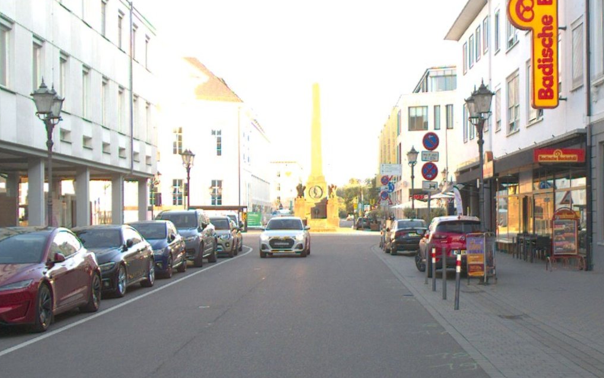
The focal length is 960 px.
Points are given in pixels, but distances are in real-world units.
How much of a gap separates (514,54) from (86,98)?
17842mm

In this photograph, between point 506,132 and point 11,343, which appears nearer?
point 11,343

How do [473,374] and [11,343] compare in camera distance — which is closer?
[473,374]

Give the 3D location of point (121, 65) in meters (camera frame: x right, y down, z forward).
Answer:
(-8.55, -5.58, 46.42)

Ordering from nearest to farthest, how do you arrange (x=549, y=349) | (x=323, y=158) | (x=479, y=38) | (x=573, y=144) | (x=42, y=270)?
1. (x=549, y=349)
2. (x=42, y=270)
3. (x=573, y=144)
4. (x=479, y=38)
5. (x=323, y=158)

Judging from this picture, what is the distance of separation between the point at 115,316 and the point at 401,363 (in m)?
6.91

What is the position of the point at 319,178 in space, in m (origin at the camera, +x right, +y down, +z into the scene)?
(1.48, -0.77, 78.23)

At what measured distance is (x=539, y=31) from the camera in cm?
2862

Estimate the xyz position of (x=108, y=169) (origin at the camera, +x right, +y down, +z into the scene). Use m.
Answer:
(-8.74, -0.83, 44.30)

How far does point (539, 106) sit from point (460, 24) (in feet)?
74.0

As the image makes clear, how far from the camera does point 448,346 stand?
11.4 metres

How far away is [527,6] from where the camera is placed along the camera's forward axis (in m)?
28.6

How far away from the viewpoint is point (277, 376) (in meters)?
9.32

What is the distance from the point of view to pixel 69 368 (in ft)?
33.3

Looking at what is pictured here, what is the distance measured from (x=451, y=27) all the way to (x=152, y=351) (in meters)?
42.4

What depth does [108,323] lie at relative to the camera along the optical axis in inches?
581

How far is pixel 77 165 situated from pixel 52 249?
26.2 meters

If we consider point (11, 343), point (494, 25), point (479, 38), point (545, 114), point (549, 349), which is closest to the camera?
point (549, 349)

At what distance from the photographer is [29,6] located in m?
32.9

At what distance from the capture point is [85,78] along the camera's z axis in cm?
4114

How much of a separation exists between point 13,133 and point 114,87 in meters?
14.0

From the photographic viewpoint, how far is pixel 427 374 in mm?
9326
